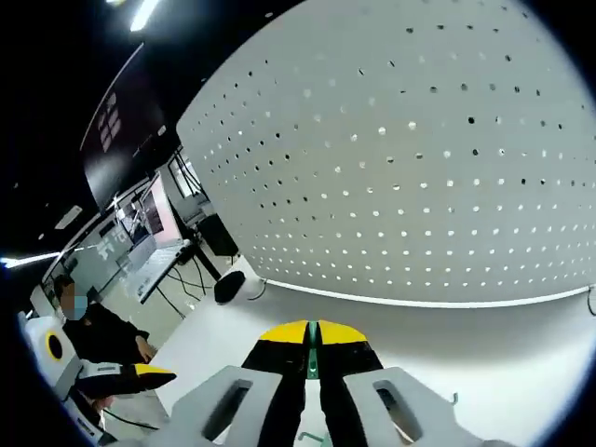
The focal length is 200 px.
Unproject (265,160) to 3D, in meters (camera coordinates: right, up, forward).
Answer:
(-0.051, 0.079, 0.216)

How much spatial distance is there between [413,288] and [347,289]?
0.337 feet

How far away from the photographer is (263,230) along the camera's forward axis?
0.306 m

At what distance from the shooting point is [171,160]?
468.6cm

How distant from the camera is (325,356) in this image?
0.067 m

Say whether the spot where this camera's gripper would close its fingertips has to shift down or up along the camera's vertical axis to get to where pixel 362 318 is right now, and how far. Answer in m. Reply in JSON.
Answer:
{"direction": "down", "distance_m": 0.076}

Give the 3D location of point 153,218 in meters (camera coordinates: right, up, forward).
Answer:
(-0.622, 0.041, 0.598)

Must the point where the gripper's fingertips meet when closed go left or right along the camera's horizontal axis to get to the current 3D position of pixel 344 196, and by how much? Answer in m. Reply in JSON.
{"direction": "right", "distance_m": 0.023}

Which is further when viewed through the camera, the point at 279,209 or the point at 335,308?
the point at 335,308

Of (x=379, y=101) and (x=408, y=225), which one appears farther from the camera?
(x=408, y=225)

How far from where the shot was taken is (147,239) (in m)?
3.040

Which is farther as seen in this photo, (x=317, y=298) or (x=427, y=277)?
(x=317, y=298)

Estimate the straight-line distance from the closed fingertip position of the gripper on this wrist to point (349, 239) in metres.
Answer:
0.115

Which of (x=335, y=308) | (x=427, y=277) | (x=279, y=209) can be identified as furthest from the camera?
(x=335, y=308)

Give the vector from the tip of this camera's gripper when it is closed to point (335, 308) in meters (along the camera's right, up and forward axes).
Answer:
(0.030, -0.073, 0.168)

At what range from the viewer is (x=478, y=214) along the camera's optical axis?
130 millimetres

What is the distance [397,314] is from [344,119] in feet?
0.824

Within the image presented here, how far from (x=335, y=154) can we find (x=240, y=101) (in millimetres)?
127

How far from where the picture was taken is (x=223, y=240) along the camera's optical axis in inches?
93.13

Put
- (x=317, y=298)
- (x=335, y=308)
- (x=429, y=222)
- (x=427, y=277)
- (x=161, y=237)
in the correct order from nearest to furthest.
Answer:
(x=429, y=222), (x=427, y=277), (x=335, y=308), (x=317, y=298), (x=161, y=237)

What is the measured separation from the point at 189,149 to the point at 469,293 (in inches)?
18.98

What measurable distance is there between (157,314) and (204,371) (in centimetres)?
265.6

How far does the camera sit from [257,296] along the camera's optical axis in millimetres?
390

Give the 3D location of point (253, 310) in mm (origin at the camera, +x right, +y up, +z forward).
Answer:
(-112, -162, 356)

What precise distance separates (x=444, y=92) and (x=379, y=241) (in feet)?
0.537

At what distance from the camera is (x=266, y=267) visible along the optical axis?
0.377 metres

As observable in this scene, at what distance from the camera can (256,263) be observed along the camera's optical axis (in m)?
0.389
